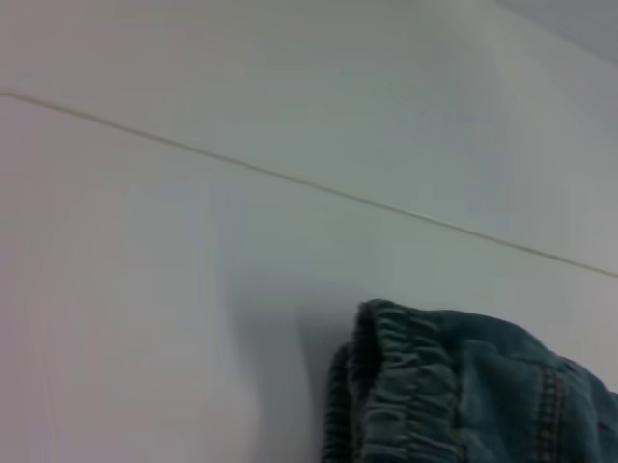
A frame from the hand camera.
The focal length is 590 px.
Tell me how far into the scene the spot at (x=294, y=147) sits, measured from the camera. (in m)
~0.384 m
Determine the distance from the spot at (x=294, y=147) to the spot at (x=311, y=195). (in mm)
~44 mm
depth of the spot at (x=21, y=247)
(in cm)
~24.2 cm
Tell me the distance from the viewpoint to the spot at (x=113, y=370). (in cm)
~22.5 cm
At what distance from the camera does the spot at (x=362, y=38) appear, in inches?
~22.1 in
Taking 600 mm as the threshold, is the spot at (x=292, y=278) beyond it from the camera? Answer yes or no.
No
